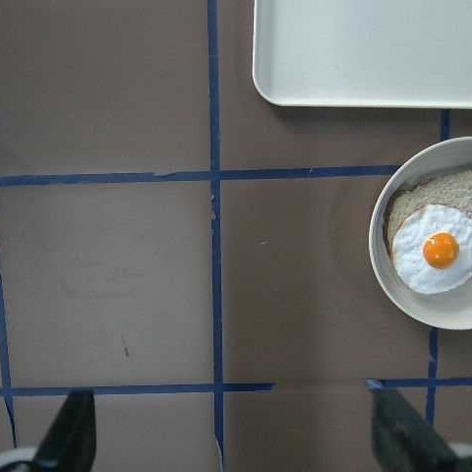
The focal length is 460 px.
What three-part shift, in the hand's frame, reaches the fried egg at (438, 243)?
22.9 cm to the right, 1.8 cm up, 30.3 cm forward
